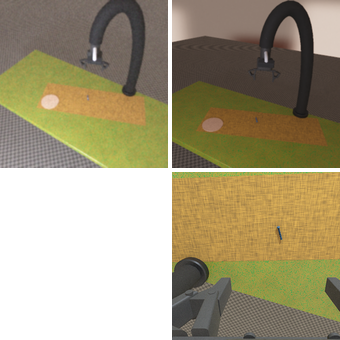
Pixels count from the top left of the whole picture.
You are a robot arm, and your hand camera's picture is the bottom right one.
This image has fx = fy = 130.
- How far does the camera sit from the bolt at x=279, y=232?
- 12.8 inches
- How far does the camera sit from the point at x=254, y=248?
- 13.8 inches
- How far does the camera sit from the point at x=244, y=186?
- 11.9 inches
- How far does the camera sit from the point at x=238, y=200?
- 12.3 inches
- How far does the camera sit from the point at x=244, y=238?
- 13.5 inches
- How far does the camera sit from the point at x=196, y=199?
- 12.7 inches
